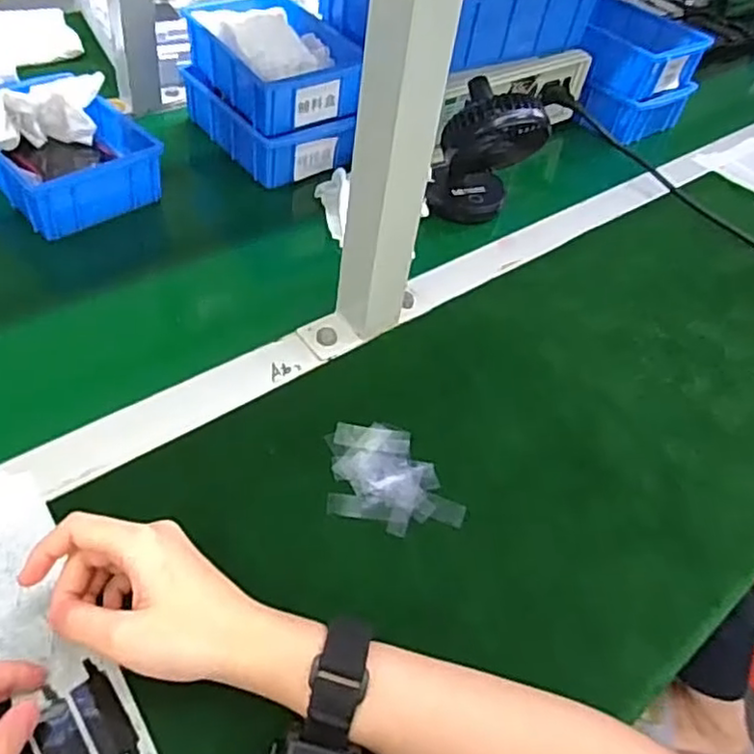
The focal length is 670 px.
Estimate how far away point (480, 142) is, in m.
0.62
